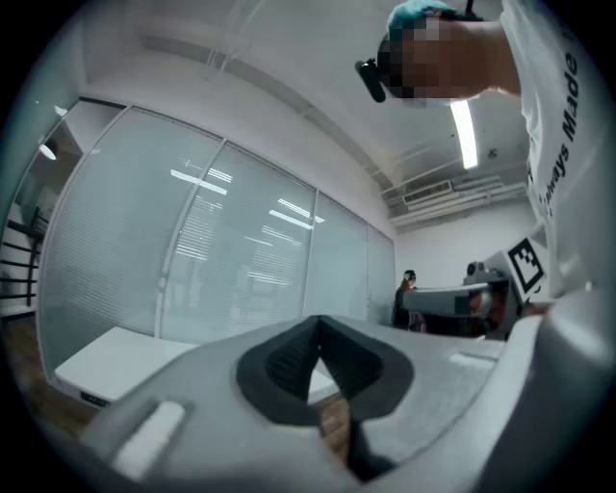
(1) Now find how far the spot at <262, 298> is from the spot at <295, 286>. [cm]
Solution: 41.4 centimeters
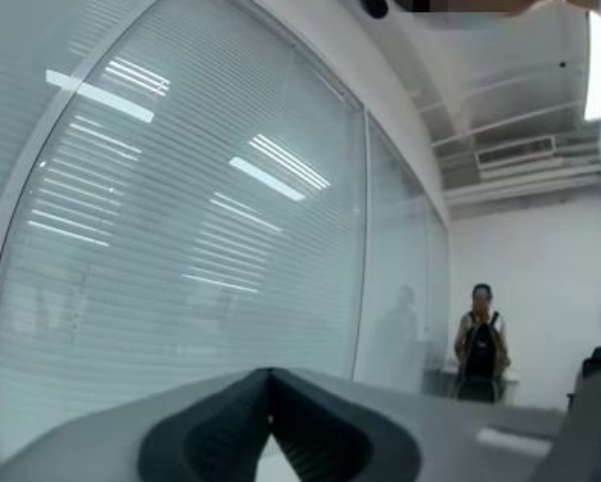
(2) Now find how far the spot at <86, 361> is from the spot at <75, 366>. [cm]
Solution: 2.9 centimeters
